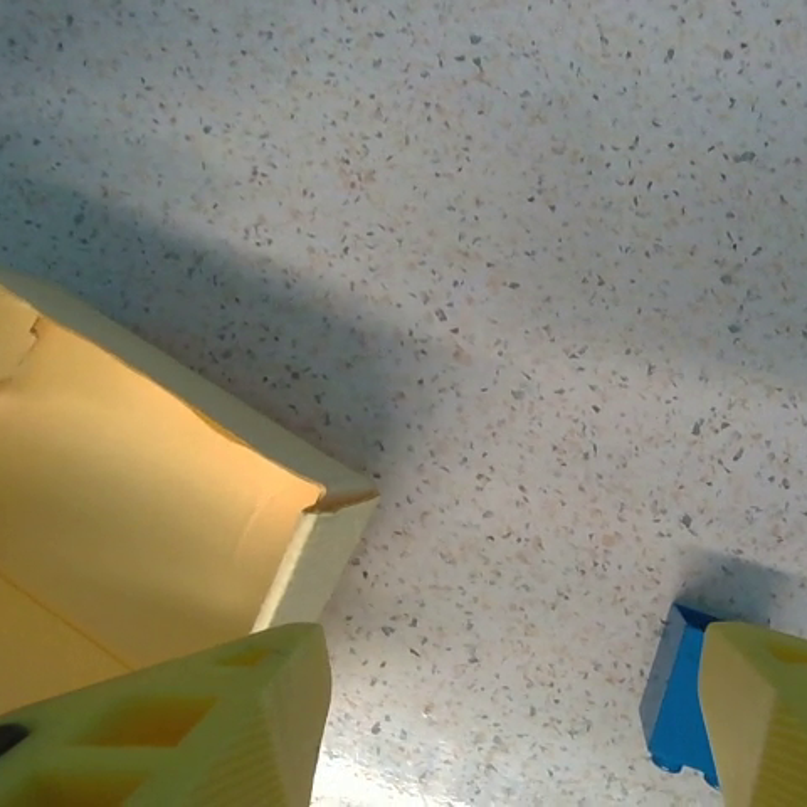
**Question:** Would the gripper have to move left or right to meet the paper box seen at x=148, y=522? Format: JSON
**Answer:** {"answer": "left"}

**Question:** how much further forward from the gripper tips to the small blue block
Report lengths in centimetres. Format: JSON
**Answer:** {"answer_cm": 6.3}

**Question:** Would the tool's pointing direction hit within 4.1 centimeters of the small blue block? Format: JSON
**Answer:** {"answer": false}

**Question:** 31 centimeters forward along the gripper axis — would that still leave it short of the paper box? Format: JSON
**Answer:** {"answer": false}

